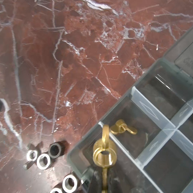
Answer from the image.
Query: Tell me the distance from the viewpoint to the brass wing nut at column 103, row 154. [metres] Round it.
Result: 0.09 m
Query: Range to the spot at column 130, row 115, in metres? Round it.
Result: 0.21 m
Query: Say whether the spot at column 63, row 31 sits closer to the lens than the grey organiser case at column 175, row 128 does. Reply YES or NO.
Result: NO
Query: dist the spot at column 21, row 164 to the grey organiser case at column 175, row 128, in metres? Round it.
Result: 0.26 m
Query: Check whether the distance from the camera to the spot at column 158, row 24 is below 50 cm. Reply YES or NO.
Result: YES
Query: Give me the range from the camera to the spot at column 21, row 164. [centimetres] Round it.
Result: 23 cm
